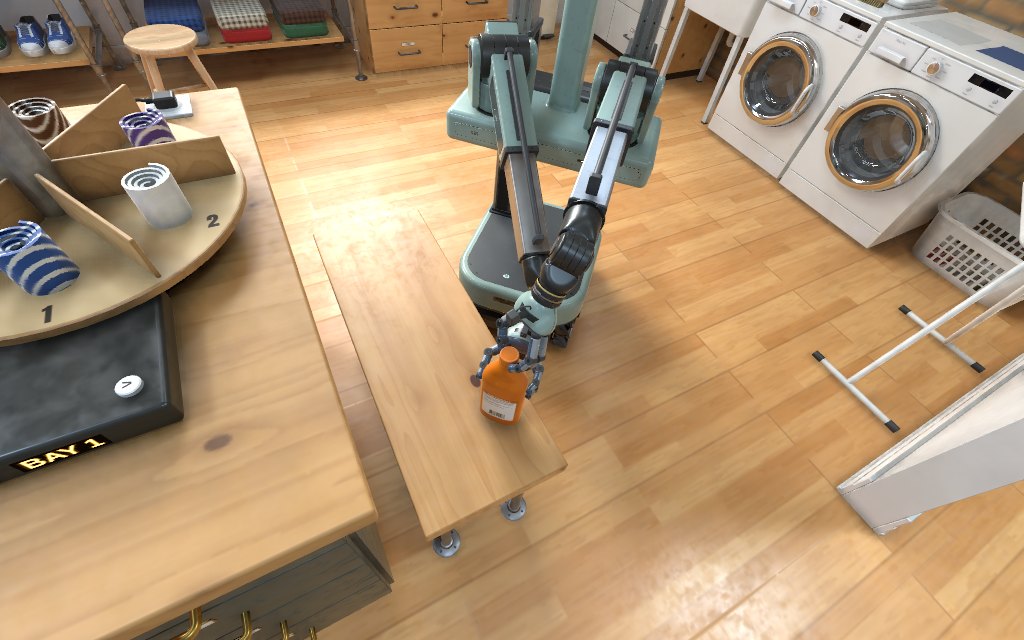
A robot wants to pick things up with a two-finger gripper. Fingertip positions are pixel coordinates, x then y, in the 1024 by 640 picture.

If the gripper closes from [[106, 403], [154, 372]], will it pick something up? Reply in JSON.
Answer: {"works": true}

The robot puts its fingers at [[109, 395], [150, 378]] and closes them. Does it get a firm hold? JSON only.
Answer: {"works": true}

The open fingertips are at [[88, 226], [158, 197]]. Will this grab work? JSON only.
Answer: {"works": false, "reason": "blocked"}

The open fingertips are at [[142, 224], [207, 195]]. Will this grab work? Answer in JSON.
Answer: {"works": false, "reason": "misses"}

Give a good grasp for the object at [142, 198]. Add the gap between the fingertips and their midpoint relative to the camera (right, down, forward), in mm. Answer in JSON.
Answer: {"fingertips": [[125, 205], [187, 185]], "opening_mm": 79, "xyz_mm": [-506, -178, 633]}

